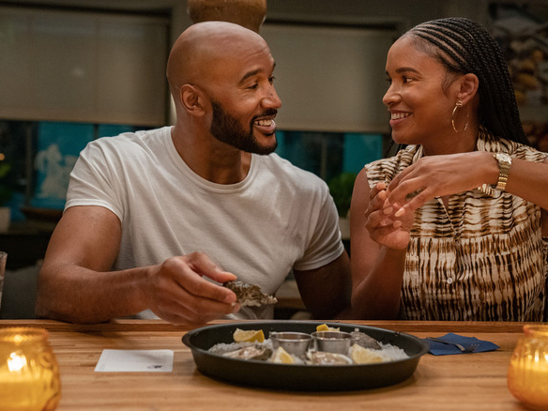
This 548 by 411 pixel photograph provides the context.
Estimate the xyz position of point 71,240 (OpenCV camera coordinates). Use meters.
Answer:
(-0.49, 0.09, 1.65)

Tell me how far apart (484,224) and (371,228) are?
440 millimetres

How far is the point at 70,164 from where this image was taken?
618cm

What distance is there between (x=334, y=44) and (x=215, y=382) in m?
5.52

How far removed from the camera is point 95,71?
19.8ft

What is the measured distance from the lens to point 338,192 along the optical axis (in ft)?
15.7

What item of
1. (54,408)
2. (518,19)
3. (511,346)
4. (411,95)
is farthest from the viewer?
(518,19)

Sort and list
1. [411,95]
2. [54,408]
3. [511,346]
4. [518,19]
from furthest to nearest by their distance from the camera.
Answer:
1. [518,19]
2. [411,95]
3. [511,346]
4. [54,408]

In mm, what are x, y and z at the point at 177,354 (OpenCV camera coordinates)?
(-173, 267, 1222)

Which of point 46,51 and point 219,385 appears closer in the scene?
point 219,385

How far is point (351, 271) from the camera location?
2.01m

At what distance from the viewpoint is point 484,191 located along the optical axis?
5.82 feet

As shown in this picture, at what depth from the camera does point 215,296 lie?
1.07 meters

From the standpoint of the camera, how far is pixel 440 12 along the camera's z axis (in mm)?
5604

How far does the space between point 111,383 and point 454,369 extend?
0.57m

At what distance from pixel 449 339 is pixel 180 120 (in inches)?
42.0

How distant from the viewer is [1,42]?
590 cm

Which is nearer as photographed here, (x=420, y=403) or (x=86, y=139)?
(x=420, y=403)

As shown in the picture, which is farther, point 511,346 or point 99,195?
point 99,195

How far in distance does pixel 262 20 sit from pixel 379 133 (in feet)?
14.2

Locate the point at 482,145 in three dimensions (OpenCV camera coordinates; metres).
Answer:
(0.58, -0.17, 1.85)

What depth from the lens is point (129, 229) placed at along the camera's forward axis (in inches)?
73.7

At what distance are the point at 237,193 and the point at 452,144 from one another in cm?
62
